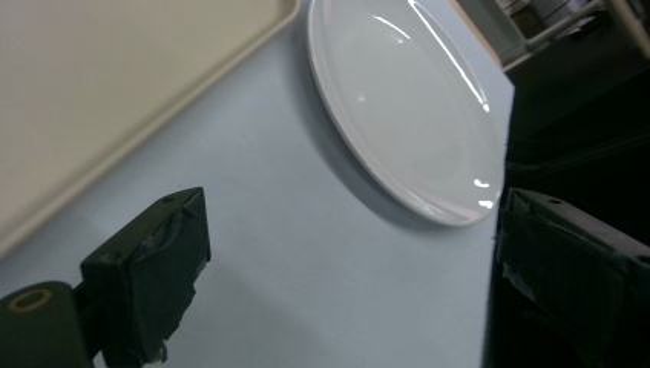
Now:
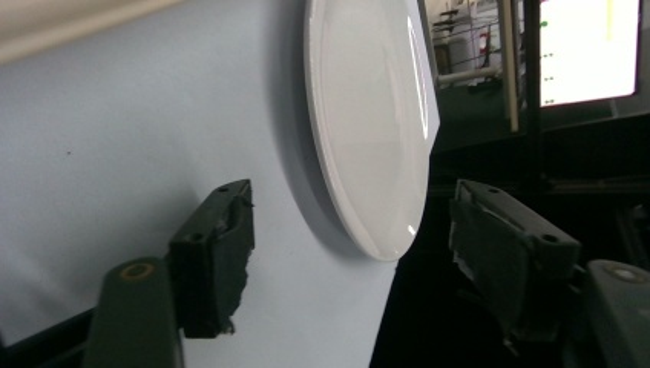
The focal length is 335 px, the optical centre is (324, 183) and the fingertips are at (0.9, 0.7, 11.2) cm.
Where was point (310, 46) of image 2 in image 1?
[321, 74]
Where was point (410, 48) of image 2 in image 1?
[439, 45]
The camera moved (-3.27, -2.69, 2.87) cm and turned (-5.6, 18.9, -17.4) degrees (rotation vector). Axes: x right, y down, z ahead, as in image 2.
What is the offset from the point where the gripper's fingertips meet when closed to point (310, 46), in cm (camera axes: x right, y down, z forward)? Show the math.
Match in image 1: (321, 74)
Lens distortion: small
Without the rotation = (321, 74) rotated by (5.6, -18.9, 17.4) degrees = (247, 18)
Disparity in x = 247 - 310 = -63 px
Pixels from centre = 247 - 324 = -77 px
Depth = (focal length × move right - pixels from centre × move ahead) / disparity = (335 × (-3.27) - (-77) × 2.87) / (-63) = (-1095.45 - (-220.99)) / (-63) = -874.46 / (-63) = 13.9 cm
Right of the camera = (x - centre x) × depth / focal length = (310 - 324) × 13.9 / 335 = -0.6 cm
Down from the camera = (y - centre y) × depth / focal length = (46 - 183) × 13.9 / 335 = -5.7 cm
From the fingertips = (right, down, depth) - fingertips = (-0.6, -5.7, 13.9) - (0.9, 0.7, 11.2) = (-1.5, -6.4, 2.7) cm
Is that point where the fingertips would close? no
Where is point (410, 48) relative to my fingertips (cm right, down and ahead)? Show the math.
Match in image 1: (439, 45)
Lens distortion: small
Without the rotation = (439, 45) rotated by (5.6, -18.9, 17.4) degrees = (367, 41)
Disparity in x = 367 - 410 = -43 px
Pixels from centre = 367 - 324 = 43 px
Depth = (focal length × move right - pixels from centre × move ahead) / disparity = (335 × (-3.27) - 43 × 2.87) / (-43) = (-1095.45 - 123.41) / (-43) = -1218.86 / (-43) = 28.3 cm
Right of the camera ≈ 7.3 cm
Down from the camera ≈ -11.6 cm
From the fingertips = (right, down, depth) - fingertips = (7.3, -11.6, 28.3) - (0.9, 0.7, 11.2) = (6.4, -12.3, 17.1) cm
Is that point where the fingertips would close? no
